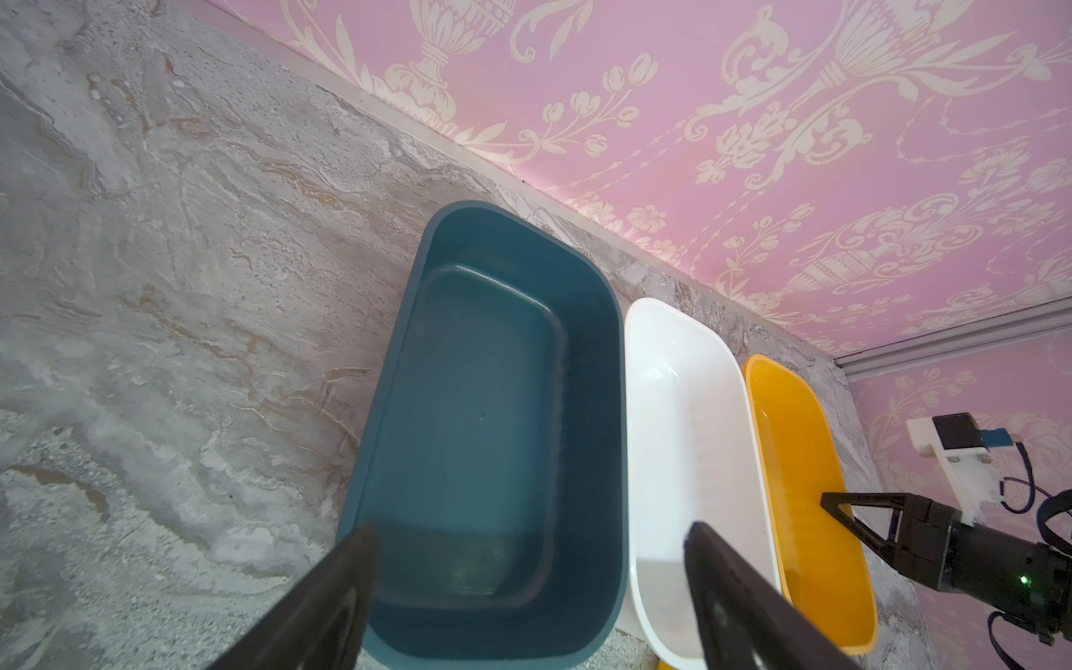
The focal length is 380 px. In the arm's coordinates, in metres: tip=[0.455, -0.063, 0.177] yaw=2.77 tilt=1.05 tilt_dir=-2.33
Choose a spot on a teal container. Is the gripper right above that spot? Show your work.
Teal container: at (489, 480)
Where the gripper would land: (373, 538)
Error right in the image ~ 0.070 m
Error up in the image ~ 0.032 m
Image right, in the arm's axes = (cos(yaw), sin(yaw)) = (cos(2.77), sin(2.77)) = (-0.932, 0.363)
Image up, in the arm's axes = (-sin(yaw), cos(yaw)) = (-0.363, -0.932)
Move = error right * image right + error up * image up = 0.070 * (-0.932, 0.363) + 0.032 * (-0.363, -0.932) = (-0.077, -0.004) m
New position = tip + move = (0.455, -0.063) + (-0.077, -0.004) = (0.378, -0.067) m
Length of the move = sqrt((-0.077)**2 + (-0.004)**2) = 0.077 m
Lined up (within 0.02 m)? 0.077 >= 0.02, so no
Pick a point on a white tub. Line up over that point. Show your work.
White tub: at (694, 450)
Where the gripper would land: (373, 538)
Error right in the image ~ 0.295 m
Error up in the image ~ 0.069 m
Image right, in the arm's axes = (cos(yaw), sin(yaw)) = (cos(2.77), sin(2.77)) = (-0.932, 0.363)
Image up, in the arm's axes = (-sin(yaw), cos(yaw)) = (-0.363, -0.932)
Move = error right * image right + error up * image up = 0.295 * (-0.932, 0.363) + 0.069 * (-0.363, -0.932) = (-0.300, 0.043) m
New position = tip + move = (0.455, -0.063) + (-0.300, 0.043) = (0.155, -0.020) m
Length of the move = sqrt((-0.300)**2 + 0.043**2) = 0.303 m
Lined up already (within 0.02 m)? 0.303 >= 0.02, so no
